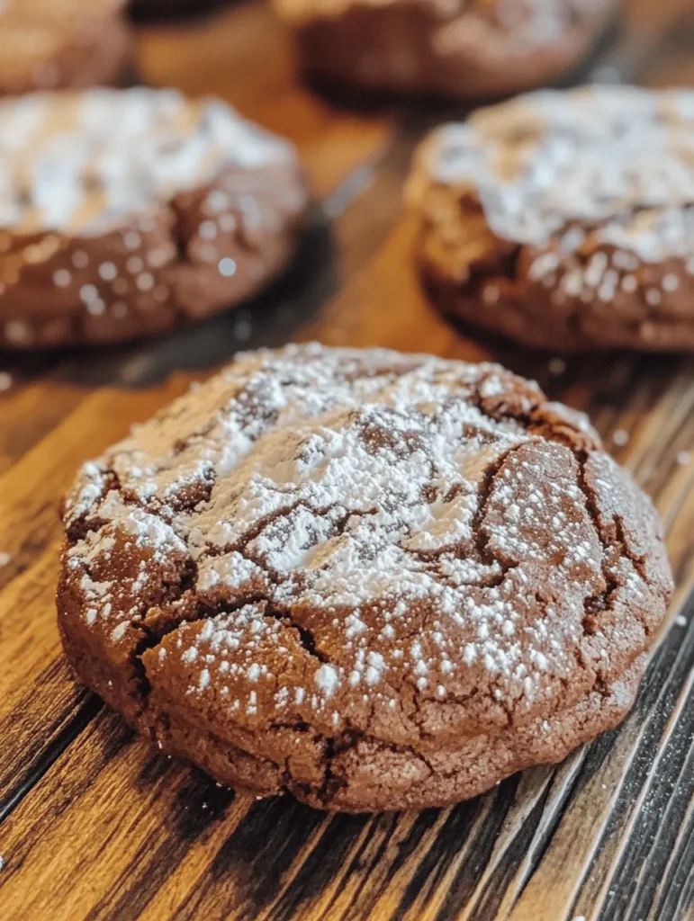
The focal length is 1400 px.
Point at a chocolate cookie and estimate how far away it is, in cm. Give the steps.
Position in the image: (362, 580)
Opposite edges: (63, 571), (666, 585)
Size in the image = √((666 - 63)² + (585 - 571)²) = 603 px
Actual size ≈ 7.4 cm
Depth = focal length · actual size / size in the image = 1400 · 7.4 / 603 = 17.2 cm
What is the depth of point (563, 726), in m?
0.17
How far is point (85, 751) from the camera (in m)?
0.18
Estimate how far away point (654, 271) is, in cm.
21.9
